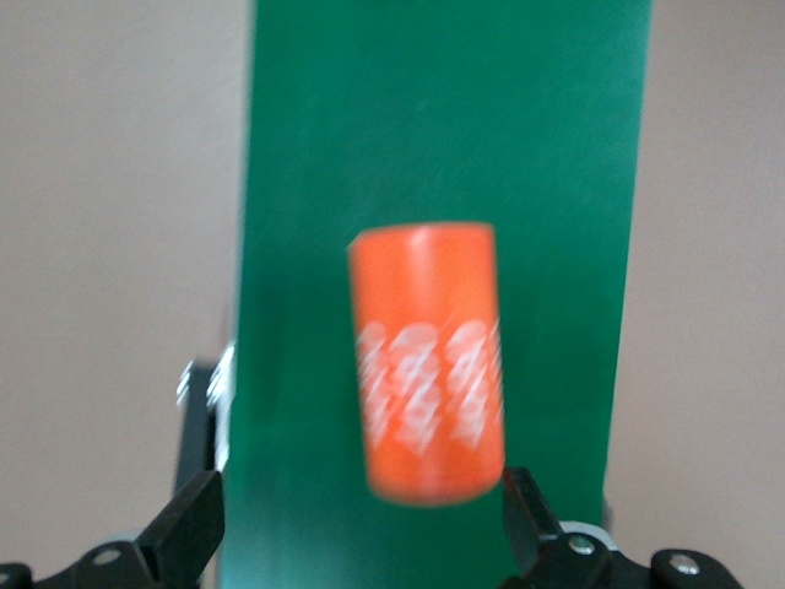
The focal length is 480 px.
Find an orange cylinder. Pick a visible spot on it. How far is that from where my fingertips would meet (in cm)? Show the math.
Where the fingertips would meet: pixel (366, 479), depth ~ 16.4 cm
Orange cylinder: pixel (427, 362), depth ~ 14.2 cm
Ahead = object depth - fingertip depth = 14.2 - 16.4 = -2.2 cm
Right of the fingertips ~ 2.0 cm
Down from the fingertips ~ -4.4 cm
Straight-line distance = sqrt(ahead**2 + right**2 + down**2) = sqrt((-2.2)**2 + 2.0**2 + (-4.4)**2) = 5.3 cm
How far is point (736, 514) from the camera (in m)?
0.273
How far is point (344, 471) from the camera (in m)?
0.182
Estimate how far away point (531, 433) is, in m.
0.183
